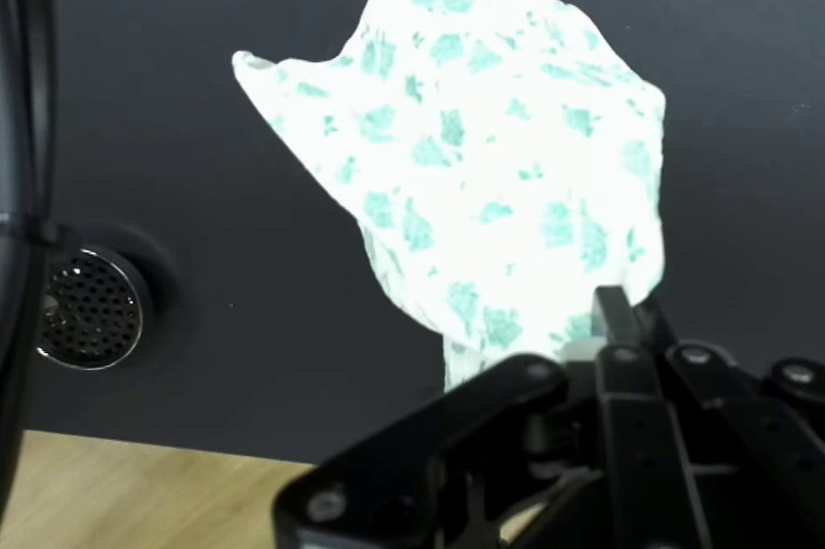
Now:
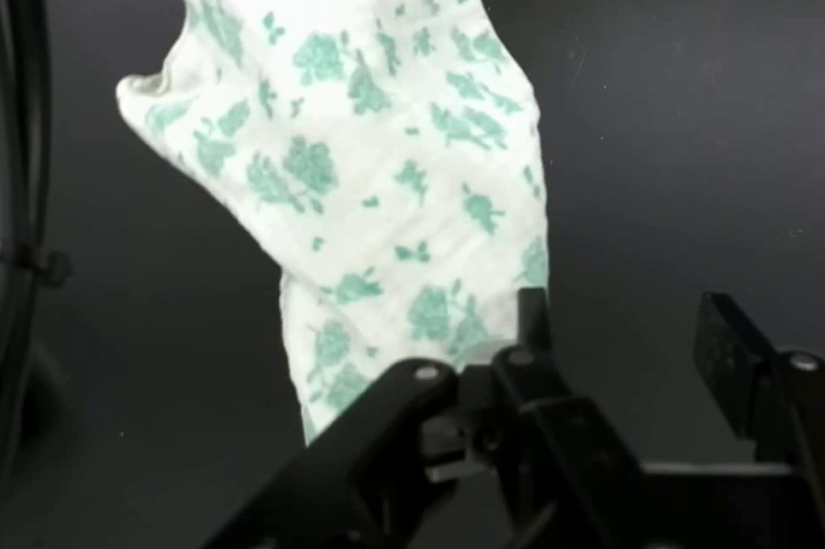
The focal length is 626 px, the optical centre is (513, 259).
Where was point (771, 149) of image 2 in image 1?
[780, 29]
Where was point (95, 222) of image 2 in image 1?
[180, 128]
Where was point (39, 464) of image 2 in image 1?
[167, 333]
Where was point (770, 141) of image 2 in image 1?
[780, 22]
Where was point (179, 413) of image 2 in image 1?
[276, 288]
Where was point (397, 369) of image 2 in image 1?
on the gripper
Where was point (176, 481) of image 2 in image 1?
[281, 341]
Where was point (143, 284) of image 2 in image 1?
[231, 181]
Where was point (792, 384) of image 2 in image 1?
on the gripper
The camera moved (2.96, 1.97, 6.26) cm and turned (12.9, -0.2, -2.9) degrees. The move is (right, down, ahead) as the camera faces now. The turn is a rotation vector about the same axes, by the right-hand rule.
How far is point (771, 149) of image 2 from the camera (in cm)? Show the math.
In image 1: (780, 29)
Lens distortion: small
Corrected for the turn = (780, 29) rotated by (-12.9, 0.2, 2.9) degrees = (776, 192)
Parallax in y = 192 − 149 = 43 px
Pixels from centre = 192 − 259 = -67 px
Depth = (focal length × move down − pixels from centre × move ahead) ÷ parallax = (626 × 1.97 − (-67) × 6.26) ÷ 43 = (1233.22 − (-419.42)) ÷ 43 = 1652.64 ÷ 43 = 38.4 cm
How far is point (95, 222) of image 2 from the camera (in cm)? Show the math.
In image 1: (180, 128)
Lens distortion: small
Corrected for the turn = (180, 128) rotated by (-12.9, 0.2, 2.9) degrees = (194, 255)
Parallax in x = 194 − 95 = 99 px
Pixels from centre = 194 − 513 = -319 px
Depth = (focal length × move right − pixels from centre × move ahead) ÷ parallax = (626 × 2.96 − (-319) × 6.26) ÷ 99 = (1852.96 − (-1996.94)) ÷ 99 = 3849.9 ÷ 99 = 38.9 cm
